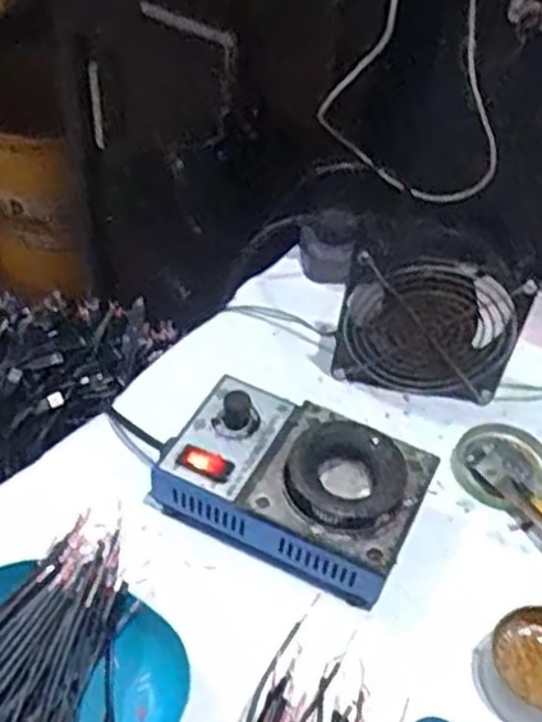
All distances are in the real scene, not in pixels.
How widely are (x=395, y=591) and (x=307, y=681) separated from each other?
0.105m

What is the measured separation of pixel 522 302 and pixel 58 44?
70.0 centimetres

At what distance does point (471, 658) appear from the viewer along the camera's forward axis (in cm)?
46.4

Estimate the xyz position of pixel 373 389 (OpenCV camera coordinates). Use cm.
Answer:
(7.3, 2.0, 59.0)

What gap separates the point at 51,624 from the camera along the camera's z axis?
42.6cm

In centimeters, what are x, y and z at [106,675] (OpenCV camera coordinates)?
(-8.3, 16.0, 42.1)

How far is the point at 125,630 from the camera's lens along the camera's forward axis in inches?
17.02

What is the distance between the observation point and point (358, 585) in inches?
18.45

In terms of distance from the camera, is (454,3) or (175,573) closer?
(175,573)

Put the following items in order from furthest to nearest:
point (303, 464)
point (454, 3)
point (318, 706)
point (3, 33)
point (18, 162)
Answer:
point (18, 162), point (3, 33), point (454, 3), point (303, 464), point (318, 706)

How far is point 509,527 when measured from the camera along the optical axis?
0.527 meters

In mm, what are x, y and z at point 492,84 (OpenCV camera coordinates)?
(162, -200, 615)

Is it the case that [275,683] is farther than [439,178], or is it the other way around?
[439,178]

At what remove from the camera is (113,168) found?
1.193m

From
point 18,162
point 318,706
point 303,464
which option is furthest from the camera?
point 18,162

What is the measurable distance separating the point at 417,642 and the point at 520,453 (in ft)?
0.544

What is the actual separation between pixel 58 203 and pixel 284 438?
848mm

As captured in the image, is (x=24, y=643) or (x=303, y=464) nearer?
(x=24, y=643)

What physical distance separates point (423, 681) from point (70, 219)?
0.980 m

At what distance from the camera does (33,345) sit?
853 millimetres

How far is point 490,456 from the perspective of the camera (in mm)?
562

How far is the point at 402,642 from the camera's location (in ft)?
1.537

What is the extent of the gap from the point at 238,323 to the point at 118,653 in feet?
0.887
